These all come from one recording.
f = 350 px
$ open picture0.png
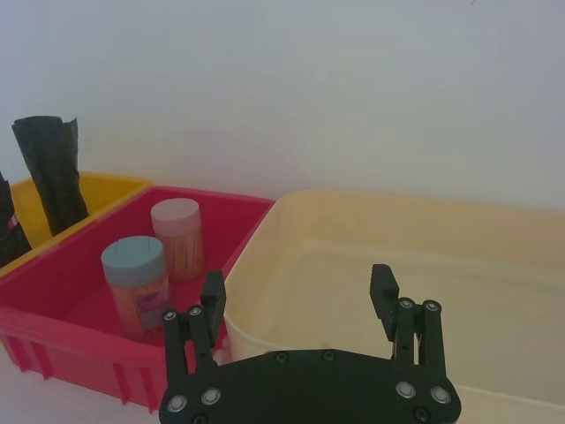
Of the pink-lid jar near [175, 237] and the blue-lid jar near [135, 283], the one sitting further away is the pink-lid jar.
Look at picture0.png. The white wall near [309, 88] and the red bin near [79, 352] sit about 317 mm from each other.
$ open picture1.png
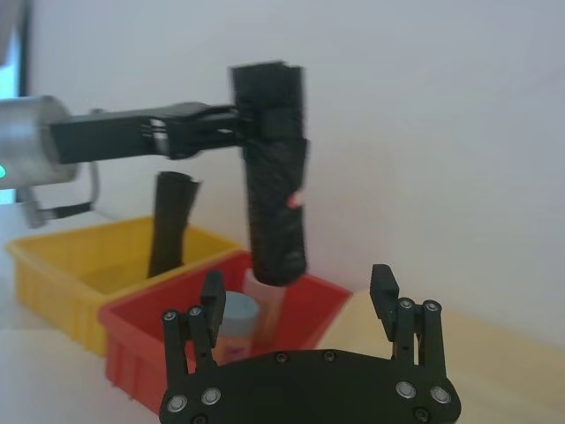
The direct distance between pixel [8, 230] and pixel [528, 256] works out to 748 mm.
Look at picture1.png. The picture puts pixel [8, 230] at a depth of 568 mm.
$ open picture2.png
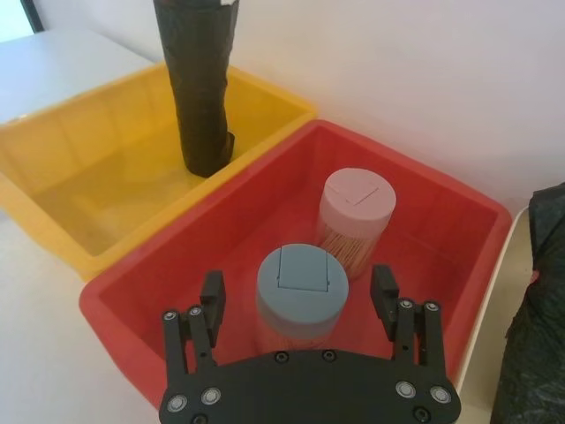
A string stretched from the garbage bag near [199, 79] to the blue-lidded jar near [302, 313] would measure 192 mm.
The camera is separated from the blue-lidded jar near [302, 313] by 169 mm.
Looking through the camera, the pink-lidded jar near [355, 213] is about 218 mm away.
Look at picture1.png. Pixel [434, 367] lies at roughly 123 mm from the camera.
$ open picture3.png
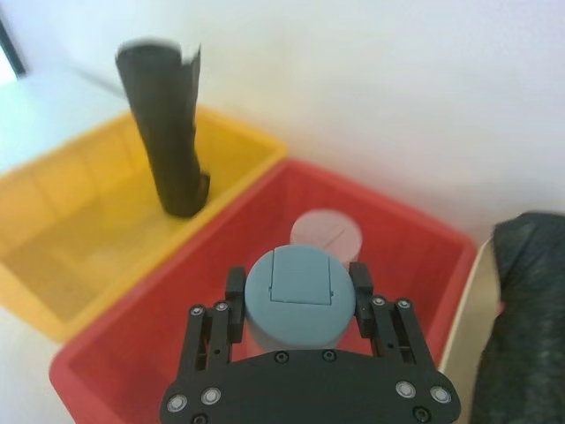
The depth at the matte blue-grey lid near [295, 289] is 153 mm.
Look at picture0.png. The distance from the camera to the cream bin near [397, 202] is 384 mm.
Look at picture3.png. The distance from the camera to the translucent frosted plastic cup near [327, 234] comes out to 236 mm.
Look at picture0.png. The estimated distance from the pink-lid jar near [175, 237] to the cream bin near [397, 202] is 241 mm.
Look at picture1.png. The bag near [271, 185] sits 236 mm from the camera.
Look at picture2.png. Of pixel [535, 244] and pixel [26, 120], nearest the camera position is pixel [535, 244].
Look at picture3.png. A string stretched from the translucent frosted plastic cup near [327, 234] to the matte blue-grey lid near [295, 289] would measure 89 mm.
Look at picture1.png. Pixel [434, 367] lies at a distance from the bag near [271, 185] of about 148 mm.
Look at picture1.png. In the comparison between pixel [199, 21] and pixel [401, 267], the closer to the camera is pixel [401, 267].
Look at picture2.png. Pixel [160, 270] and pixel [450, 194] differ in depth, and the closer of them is pixel [160, 270].
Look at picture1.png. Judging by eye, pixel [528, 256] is 373 mm from the camera.
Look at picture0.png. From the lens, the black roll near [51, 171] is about 382 mm away.
